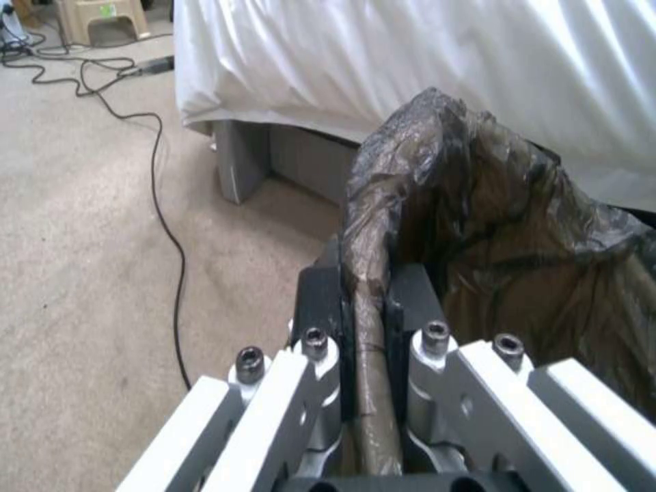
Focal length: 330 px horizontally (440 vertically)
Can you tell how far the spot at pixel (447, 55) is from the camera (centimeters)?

Around 43 cm.

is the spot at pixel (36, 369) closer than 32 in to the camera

Yep.

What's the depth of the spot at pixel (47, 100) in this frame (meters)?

Around 1.15 m.

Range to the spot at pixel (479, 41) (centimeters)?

Around 41 cm.

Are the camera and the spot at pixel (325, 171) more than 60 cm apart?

Yep.

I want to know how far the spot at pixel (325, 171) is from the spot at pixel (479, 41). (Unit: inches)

Around 18 in.

